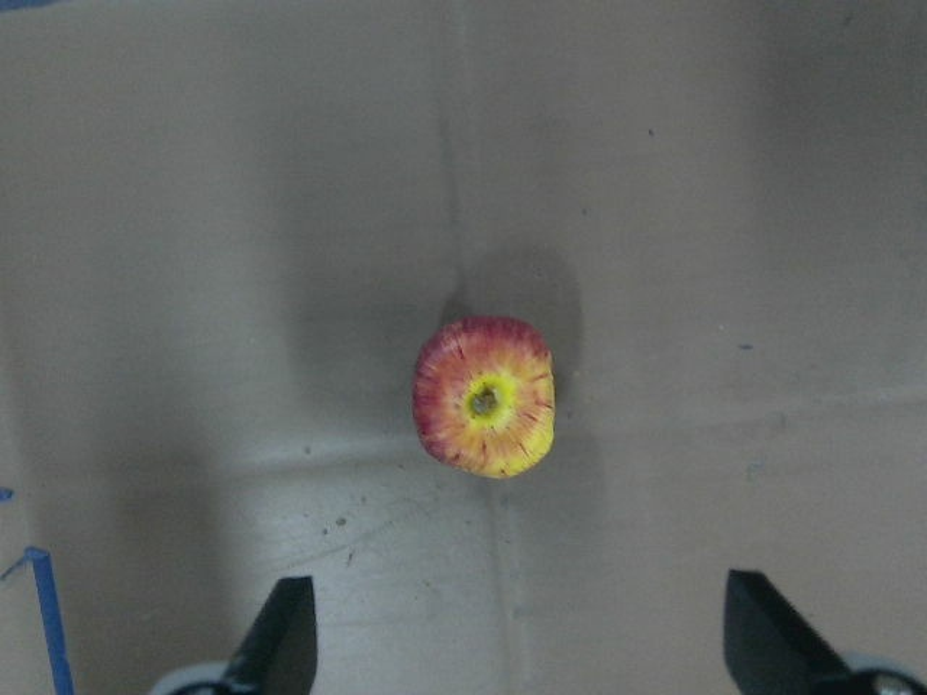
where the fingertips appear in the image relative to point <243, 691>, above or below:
Above.
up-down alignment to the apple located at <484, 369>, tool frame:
Up: 3.9 centimetres.
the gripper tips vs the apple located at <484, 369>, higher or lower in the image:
Lower.
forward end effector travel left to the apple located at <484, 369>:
11.5 centimetres.
